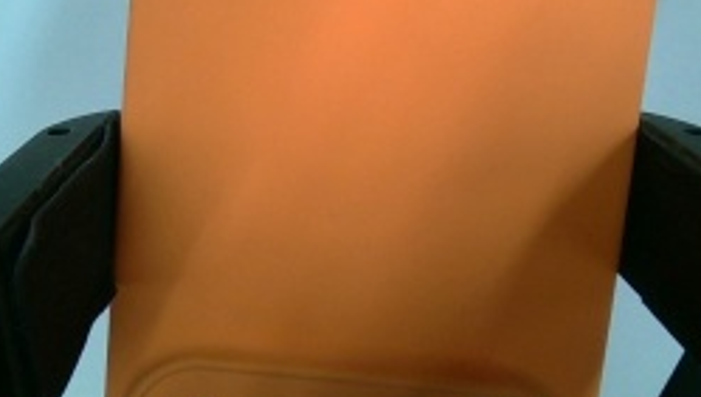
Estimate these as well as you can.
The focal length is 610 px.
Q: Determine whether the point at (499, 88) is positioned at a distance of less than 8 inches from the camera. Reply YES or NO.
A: YES
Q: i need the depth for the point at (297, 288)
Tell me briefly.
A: The distance between the lens and the point at (297, 288) is 3.4 inches.
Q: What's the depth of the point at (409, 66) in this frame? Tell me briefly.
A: The distance from the camera to the point at (409, 66) is 3.2 inches.
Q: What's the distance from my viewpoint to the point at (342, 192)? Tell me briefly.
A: The estimated depth of the point at (342, 192) from the camera is 3.3 inches.
